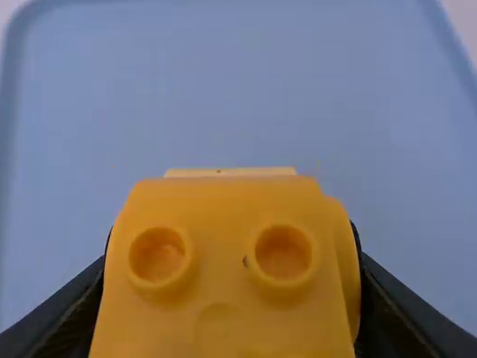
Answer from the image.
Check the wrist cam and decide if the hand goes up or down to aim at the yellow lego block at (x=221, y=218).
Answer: up
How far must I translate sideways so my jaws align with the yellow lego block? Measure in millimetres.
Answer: 3 mm to the left
